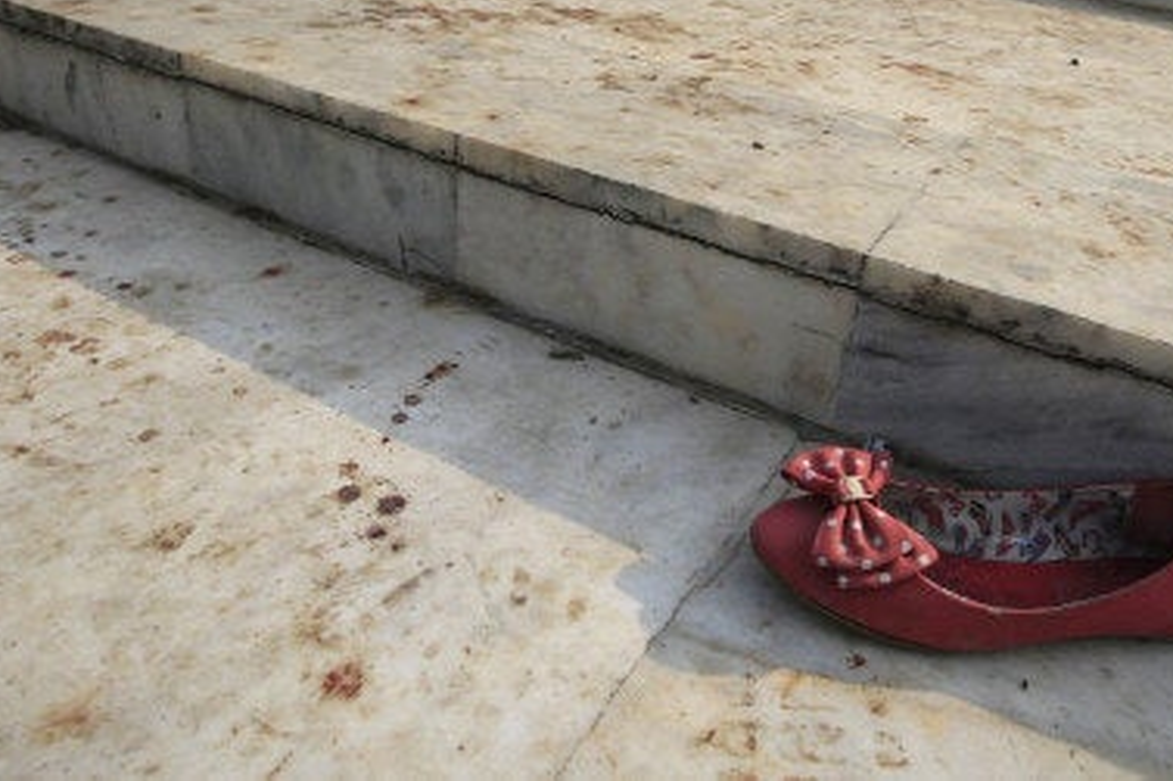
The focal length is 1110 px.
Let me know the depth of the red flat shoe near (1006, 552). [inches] 21.5
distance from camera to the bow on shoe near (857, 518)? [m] 0.489
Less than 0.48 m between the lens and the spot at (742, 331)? Nope.
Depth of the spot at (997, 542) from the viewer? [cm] 54.8
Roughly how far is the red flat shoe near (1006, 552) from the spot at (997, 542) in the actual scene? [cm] 0.6
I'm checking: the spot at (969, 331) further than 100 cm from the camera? Nope.
